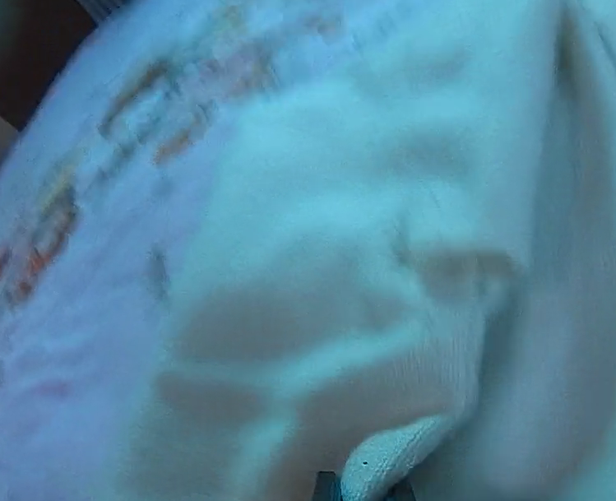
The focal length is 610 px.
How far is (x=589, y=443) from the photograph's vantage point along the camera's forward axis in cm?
12.4

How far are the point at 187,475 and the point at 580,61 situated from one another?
18.9 centimetres

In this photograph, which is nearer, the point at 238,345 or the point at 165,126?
the point at 238,345

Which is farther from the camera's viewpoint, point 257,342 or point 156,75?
point 156,75

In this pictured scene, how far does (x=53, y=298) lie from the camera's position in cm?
46.6

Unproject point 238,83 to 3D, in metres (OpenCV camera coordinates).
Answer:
(-0.055, -0.130, 0.465)

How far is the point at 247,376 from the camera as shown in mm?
180

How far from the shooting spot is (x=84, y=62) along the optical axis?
117.1 cm

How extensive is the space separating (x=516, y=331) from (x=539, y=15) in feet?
0.41

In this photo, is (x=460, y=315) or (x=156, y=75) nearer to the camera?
(x=460, y=315)

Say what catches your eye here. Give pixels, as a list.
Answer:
- cream garment (362,231)

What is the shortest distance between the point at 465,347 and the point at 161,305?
0.23 metres

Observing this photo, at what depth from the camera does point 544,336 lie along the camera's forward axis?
146 millimetres

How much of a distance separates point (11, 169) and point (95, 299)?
28.82 inches

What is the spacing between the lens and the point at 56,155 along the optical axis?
78.0cm

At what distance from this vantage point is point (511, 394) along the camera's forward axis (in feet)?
0.46

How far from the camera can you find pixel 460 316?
14.7 cm

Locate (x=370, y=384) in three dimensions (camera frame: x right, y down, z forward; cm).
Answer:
(1.5, 3.2, 14.6)
